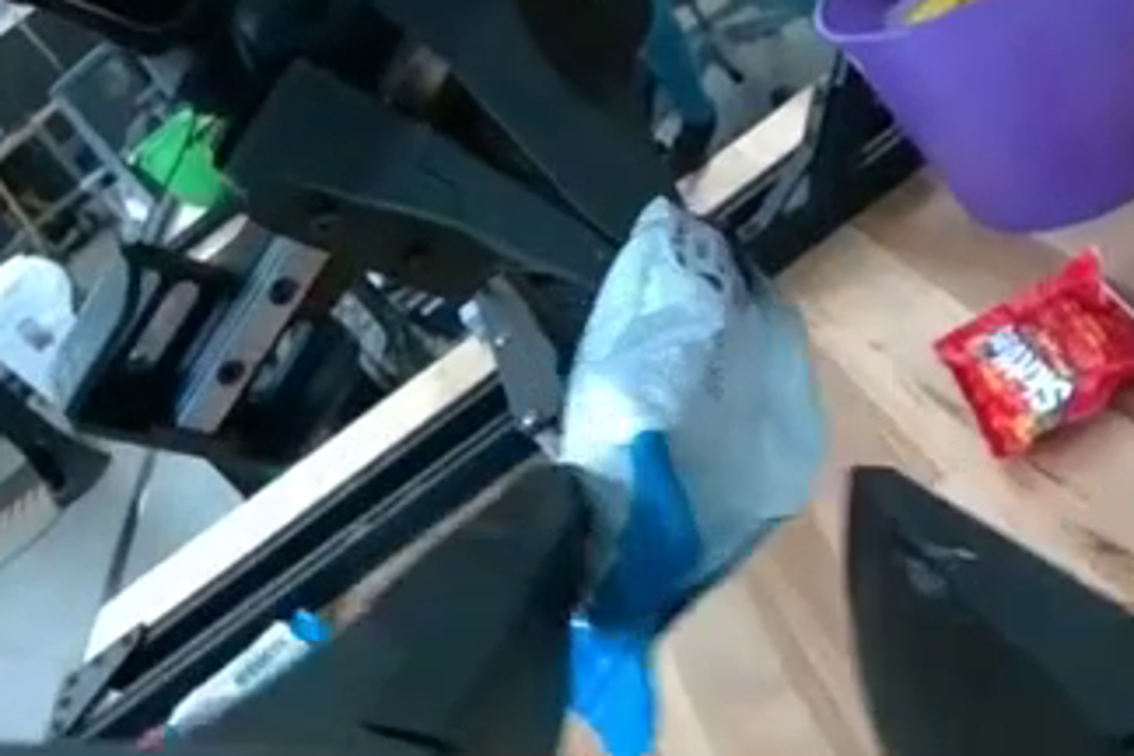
If you stood where the camera is, facing the same way, which way, left or right, would you turn your head to look straight at the red candy packet at column 1058, row 348?
=> right
Panning which way, right or left, would bring the red candy packet at column 1058, row 348 through the centre of the view before it exits?
=> right
